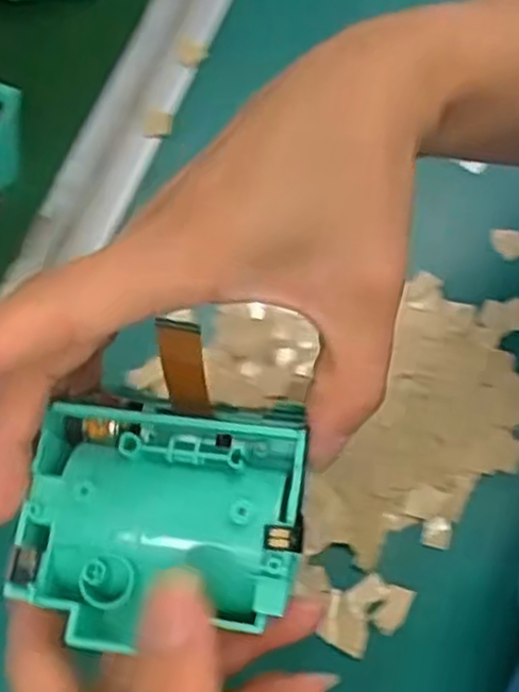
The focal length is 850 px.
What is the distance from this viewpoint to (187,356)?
236 mm

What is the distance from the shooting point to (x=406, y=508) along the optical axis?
0.36 m

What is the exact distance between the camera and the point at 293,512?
0.22m

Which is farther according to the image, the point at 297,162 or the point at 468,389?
the point at 468,389

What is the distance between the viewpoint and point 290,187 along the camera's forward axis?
0.711 ft

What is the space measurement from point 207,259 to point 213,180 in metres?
0.03

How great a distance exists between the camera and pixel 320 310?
0.22 m

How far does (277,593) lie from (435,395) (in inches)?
7.50

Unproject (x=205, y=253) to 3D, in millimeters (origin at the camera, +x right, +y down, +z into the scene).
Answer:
(-13, -21, 201)

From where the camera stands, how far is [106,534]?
0.23 meters

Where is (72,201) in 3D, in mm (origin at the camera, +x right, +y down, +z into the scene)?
(-91, -70, 421)

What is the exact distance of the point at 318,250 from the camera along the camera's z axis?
0.21 metres

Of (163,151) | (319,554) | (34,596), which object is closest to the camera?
(34,596)

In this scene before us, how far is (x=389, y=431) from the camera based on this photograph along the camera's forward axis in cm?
37.0

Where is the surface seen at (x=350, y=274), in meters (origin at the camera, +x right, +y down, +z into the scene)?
(0.023, -0.018, 0.217)

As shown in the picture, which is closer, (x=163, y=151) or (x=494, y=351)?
(x=494, y=351)

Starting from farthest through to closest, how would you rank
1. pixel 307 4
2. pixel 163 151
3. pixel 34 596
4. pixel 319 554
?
pixel 307 4 > pixel 163 151 > pixel 319 554 > pixel 34 596

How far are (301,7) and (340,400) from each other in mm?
371

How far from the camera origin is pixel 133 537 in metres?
0.23

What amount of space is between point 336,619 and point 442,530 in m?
0.06

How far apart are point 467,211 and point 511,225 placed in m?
0.02

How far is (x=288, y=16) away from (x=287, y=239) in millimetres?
359

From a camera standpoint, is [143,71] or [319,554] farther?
[143,71]
